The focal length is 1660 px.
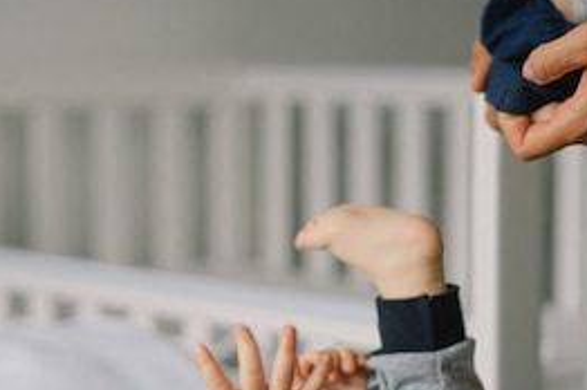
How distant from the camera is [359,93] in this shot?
7.70 feet

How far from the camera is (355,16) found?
2.56m

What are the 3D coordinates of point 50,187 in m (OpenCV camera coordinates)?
(-0.32, -0.01, 2.17)

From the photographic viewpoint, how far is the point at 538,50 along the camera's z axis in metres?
0.86

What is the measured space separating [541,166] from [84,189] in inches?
46.1

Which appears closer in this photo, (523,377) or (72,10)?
(523,377)

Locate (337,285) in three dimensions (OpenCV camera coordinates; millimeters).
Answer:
(56, 117, 2136)

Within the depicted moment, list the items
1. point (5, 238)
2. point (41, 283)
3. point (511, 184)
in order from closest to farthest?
1. point (511, 184)
2. point (41, 283)
3. point (5, 238)

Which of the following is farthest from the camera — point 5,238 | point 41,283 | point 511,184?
point 5,238

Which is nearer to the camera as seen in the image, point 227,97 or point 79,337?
point 79,337

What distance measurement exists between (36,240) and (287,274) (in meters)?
0.34

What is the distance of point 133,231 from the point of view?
2380mm

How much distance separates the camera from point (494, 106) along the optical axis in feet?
3.13

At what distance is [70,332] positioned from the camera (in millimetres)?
1445

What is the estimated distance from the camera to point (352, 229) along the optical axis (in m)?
0.94

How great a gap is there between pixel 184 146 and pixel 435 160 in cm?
57

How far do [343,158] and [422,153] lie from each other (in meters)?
0.36

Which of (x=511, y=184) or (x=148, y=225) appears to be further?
(x=148, y=225)

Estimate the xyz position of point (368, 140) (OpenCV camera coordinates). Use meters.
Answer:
(0.11, -0.08, 2.34)

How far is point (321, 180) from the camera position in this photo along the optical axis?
7.71 feet

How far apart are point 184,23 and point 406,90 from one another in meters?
0.34

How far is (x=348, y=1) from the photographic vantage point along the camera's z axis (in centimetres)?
255

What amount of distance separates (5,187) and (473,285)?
1.14 metres
